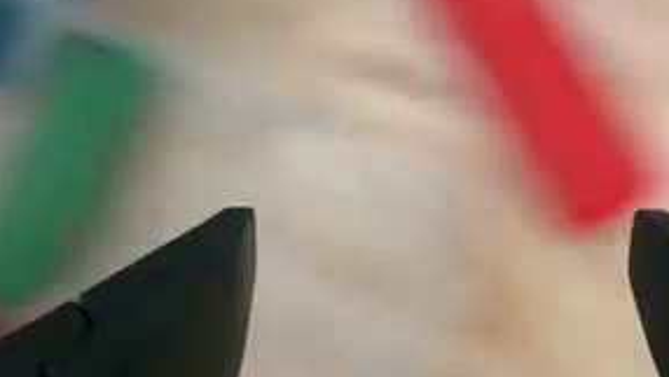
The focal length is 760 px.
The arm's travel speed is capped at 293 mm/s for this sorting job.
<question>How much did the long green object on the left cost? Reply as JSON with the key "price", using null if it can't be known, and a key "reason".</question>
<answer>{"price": null, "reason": "The photo doesn't show what the object cost."}</answer>
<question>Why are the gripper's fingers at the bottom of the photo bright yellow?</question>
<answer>The gripper's fingers aren't yellow; they are black.</answer>
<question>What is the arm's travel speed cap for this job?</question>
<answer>293 mm/s</answer>
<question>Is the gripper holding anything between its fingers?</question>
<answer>No, there is nothing held between the fingers.</answer>
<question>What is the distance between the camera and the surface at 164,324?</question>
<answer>roughly 2.9 in</answer>
